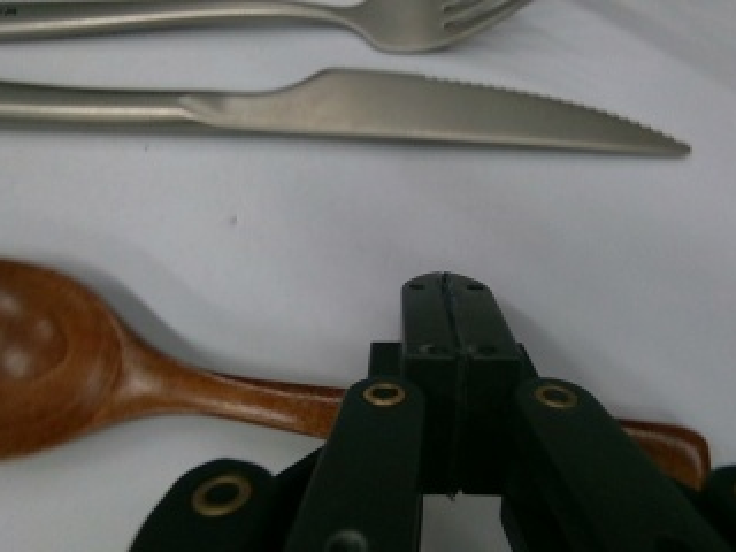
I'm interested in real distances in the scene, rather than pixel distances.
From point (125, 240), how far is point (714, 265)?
0.460ft

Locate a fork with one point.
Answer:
[249,12]

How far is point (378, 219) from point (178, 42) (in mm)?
79

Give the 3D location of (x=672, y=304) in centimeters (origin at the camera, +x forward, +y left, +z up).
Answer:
(11.1, -7.0, -0.7)

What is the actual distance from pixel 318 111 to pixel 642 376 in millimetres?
99

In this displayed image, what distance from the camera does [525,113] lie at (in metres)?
0.13

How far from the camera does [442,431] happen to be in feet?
0.24

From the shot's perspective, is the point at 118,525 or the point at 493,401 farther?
the point at 118,525

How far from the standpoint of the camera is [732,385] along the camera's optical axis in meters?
0.10

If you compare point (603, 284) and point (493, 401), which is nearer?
point (493, 401)

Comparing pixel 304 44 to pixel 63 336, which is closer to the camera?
pixel 63 336

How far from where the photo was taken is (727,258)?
0.11 m

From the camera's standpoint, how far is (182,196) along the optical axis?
0.13 m

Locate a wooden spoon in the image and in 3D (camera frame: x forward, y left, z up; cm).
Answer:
(8,355), at (10.6, 7.4, -1.6)

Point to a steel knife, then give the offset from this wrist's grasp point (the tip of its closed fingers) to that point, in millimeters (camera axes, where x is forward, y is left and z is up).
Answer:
[422, 109], offset (16, 0, 49)

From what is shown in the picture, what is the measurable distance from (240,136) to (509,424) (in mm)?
99

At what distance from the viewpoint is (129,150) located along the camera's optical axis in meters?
0.13

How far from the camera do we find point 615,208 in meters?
0.12

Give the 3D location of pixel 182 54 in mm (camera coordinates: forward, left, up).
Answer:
(141, 51, 62)

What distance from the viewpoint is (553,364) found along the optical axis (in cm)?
10.8
